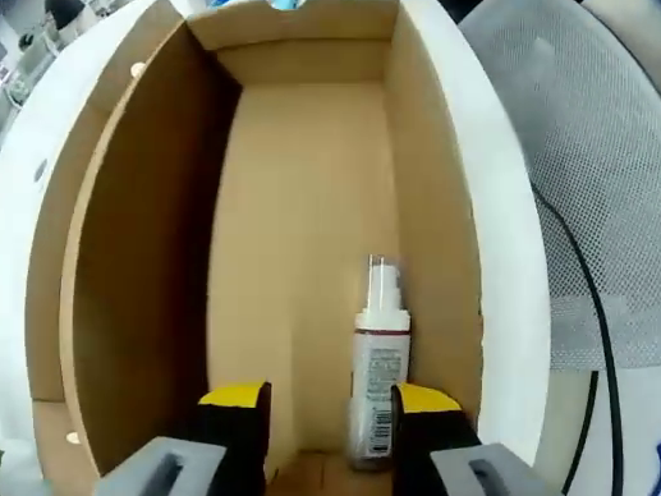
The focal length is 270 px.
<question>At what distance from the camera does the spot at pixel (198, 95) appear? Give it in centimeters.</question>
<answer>16.1 centimeters</answer>
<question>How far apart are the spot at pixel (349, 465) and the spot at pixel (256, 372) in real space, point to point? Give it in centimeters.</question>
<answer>8.0 centimeters</answer>
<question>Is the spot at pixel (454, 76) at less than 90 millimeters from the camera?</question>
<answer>no</answer>
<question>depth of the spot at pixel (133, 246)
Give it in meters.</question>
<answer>0.111 meters</answer>
